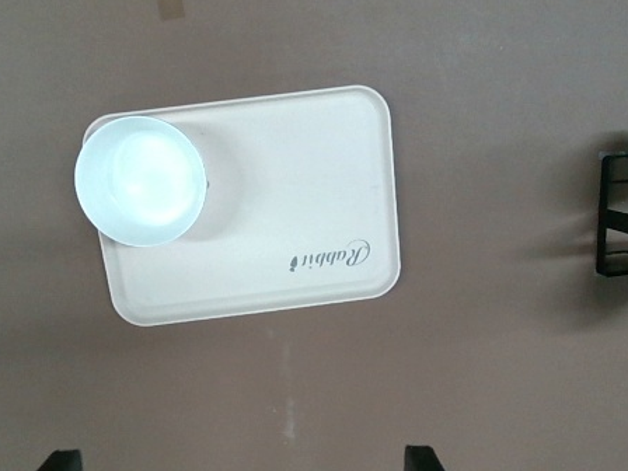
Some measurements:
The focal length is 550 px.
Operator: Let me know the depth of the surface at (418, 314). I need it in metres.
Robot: 0.604
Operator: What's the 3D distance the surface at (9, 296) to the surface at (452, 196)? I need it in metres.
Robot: 0.480
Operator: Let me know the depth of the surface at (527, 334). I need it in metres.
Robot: 0.622
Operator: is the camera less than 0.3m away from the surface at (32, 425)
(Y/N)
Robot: N.
